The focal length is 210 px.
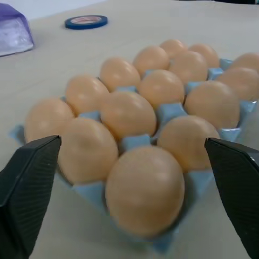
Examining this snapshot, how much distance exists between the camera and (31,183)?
0.065 m

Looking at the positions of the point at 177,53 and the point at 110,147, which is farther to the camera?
the point at 177,53

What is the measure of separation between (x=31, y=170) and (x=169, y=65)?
0.209 metres

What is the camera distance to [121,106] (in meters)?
0.152

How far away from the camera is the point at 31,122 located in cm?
16.0

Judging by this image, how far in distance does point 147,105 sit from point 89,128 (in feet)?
0.163

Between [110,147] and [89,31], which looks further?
[89,31]

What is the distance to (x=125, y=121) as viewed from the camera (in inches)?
5.88

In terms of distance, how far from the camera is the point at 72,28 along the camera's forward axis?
1.854 ft

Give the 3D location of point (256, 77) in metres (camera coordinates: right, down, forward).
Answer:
(0.119, -0.049, 0.204)

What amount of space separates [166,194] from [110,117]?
0.074m

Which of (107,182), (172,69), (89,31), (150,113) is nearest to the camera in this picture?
(107,182)

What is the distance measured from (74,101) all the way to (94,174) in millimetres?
83

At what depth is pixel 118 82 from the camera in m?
0.206

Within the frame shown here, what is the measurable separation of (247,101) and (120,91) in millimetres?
121

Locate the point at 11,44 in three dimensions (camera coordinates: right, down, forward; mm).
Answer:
(-232, -167, 403)

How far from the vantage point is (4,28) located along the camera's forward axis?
15.17 inches

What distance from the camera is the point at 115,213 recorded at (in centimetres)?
10.3

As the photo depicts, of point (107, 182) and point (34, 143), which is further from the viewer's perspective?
point (107, 182)

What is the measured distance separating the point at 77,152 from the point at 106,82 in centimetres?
10.3

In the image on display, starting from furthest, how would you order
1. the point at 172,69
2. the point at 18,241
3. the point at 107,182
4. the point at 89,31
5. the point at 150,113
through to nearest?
the point at 89,31 > the point at 172,69 > the point at 150,113 > the point at 107,182 > the point at 18,241

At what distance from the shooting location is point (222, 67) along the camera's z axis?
26.3cm

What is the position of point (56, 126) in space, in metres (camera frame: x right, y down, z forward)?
(-0.053, -0.002, 0.153)
